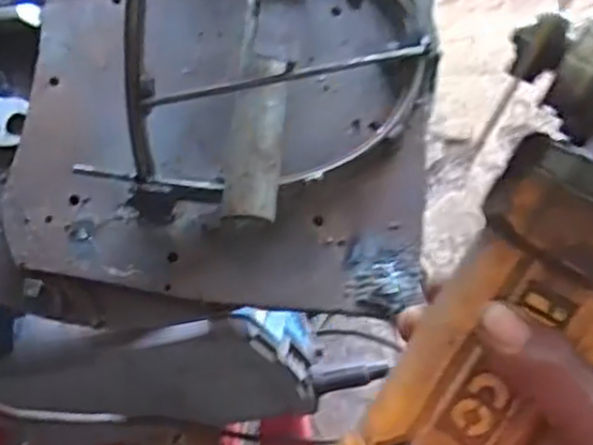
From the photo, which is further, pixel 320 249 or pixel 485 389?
pixel 320 249

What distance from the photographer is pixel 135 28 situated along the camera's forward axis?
0.42 meters

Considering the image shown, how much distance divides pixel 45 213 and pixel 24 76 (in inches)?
5.17

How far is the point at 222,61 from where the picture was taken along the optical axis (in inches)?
20.95

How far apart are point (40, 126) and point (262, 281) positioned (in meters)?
0.20

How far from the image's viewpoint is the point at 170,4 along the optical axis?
566 millimetres

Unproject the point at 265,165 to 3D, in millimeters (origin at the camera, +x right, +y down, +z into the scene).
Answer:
(-19, -35, 456)

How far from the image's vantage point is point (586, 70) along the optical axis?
0.888ft

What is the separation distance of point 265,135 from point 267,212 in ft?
0.17

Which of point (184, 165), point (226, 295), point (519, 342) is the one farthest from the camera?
point (184, 165)

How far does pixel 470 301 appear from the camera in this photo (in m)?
0.29

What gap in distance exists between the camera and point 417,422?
0.29 m

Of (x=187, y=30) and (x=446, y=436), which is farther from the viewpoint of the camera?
(x=187, y=30)

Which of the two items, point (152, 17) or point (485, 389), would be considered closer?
point (485, 389)

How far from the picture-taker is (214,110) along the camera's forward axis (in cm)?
52.6

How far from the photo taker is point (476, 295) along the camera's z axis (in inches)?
11.25

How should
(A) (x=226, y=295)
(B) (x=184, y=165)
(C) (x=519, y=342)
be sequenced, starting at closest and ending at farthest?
1. (C) (x=519, y=342)
2. (A) (x=226, y=295)
3. (B) (x=184, y=165)

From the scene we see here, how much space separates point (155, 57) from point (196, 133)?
2.71 inches

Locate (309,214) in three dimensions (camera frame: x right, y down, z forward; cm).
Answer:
(0.8, -0.5, 49.6)

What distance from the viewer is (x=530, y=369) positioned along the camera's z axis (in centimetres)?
26.1

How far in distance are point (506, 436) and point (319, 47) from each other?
0.34 m

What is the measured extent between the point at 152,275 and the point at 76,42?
19.0 centimetres

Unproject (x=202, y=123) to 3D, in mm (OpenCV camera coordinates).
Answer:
(-66, -70, 531)
